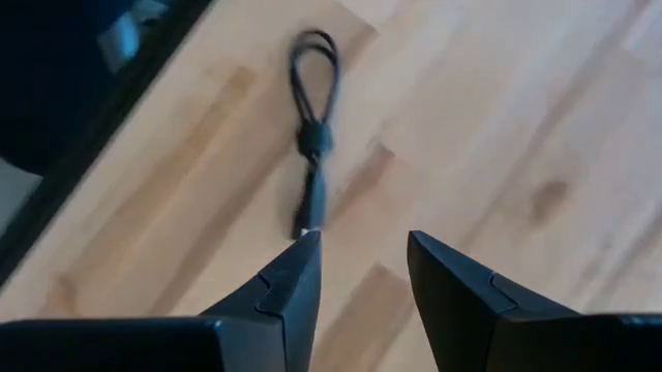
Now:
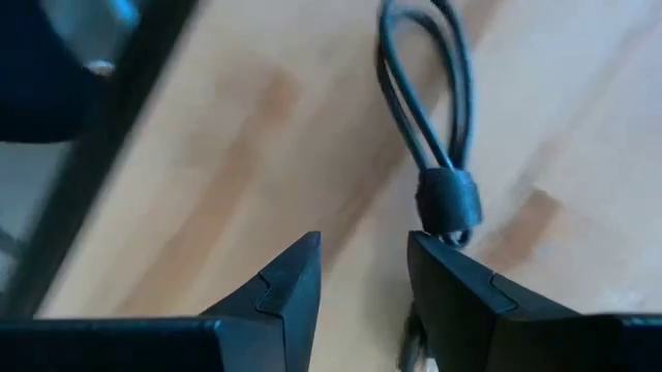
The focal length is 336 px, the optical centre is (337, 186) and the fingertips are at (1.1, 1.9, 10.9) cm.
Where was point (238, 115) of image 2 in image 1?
[210, 94]
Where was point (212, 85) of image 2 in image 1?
[196, 75]
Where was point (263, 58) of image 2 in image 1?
[233, 56]
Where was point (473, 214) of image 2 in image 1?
[327, 141]
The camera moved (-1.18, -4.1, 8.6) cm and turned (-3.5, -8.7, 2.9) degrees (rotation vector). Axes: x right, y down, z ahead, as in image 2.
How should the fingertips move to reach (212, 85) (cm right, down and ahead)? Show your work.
Same point in image 1: (196, 75)
Lens distortion: small
Corrected for the turn = (196, 75) rotated by (3.5, 8.7, -2.9) degrees = (245, 64)
Disparity in x = 245 - 212 = 33 px
Pixels from centre = 245 - 337 = -92 px
Depth = (focal length × move right - pixels from centre × move ahead) / disparity = (336 × (-1.18) - (-92) × 8.6) / 33 = (-396.48 - (-791.2)) / 33 = 394.72 / 33 = 12.0 cm
Right of the camera = (x - centre x) × depth / focal length = (212 - 337) × 12.0 / 336 = -4.5 cm
Down from the camera = (y - centre y) × depth / focal length = (85 - 186) × 12.0 / 336 = -3.6 cm
Offset = (right, down, depth) - fingertips = (-4.5, -3.6, 12.0) - (1.1, 1.9, 10.9) = (-5.6, -5.5, 1.1) cm
Between the fingers? no
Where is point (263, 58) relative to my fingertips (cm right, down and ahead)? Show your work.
Same point in image 1: (233, 56)
Lens distortion: small, but the shift is too small to rely on once the turn is undone
Depth by eye ≈ 12.0 cm
Right of the camera = (x - centre x) × depth / focal length = (263 - 337) × 12.0 / 336 = -2.6 cm
Down from the camera = (y - centre y) × depth / focal length = (58 - 186) × 12.0 / 336 = -4.6 cm
Offset = (right, down, depth) - fingertips = (-2.6, -4.6, 12.0) - (1.1, 1.9, 10.9) = (-3.7, -6.5, 1.1) cm
Between the fingers? no
